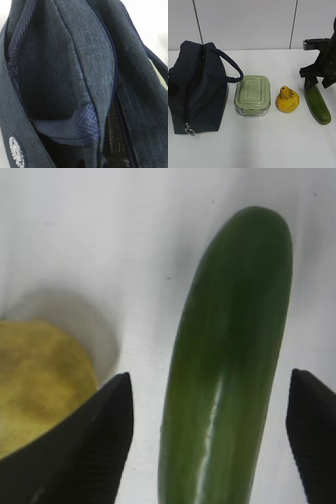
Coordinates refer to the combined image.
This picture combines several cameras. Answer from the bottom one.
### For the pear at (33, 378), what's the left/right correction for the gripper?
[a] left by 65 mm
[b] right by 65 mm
a

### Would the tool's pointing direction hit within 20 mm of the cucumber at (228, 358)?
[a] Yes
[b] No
a

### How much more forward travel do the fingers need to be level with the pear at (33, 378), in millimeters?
11 mm

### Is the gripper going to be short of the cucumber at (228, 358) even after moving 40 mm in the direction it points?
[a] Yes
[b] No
b

